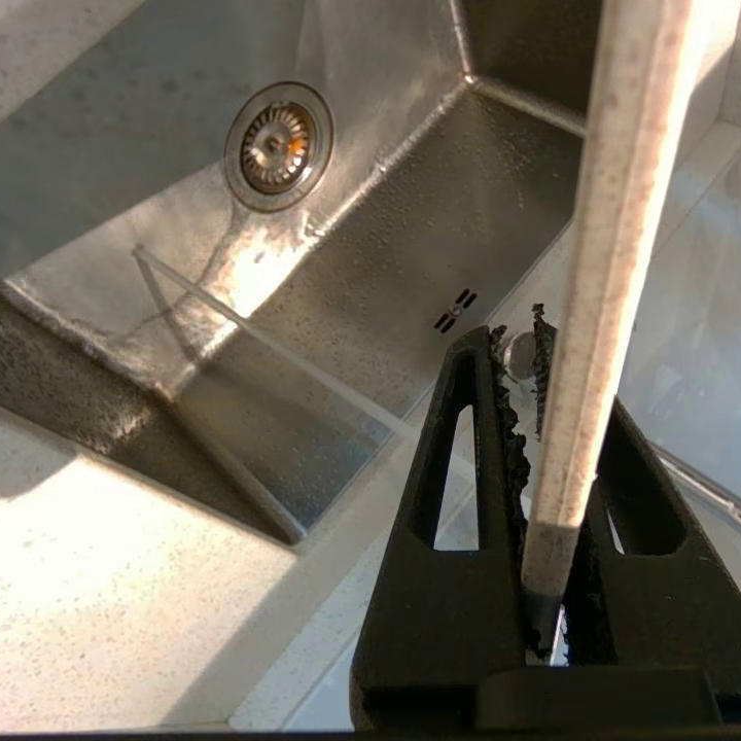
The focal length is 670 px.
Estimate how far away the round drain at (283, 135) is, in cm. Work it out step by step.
Physical size ~ 11.4 cm
Opposite edges: (252, 208), (305, 85)
Size in pixels = sqrt((305 - 252)**2 + (208 - 85)**2) = 134 px
Distance = focal length * physical size / size in pixels = 670 * 11.4 / 134 = 57.0 cm
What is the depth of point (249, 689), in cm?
58.4
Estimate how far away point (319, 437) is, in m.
0.597
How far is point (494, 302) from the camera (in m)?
0.616
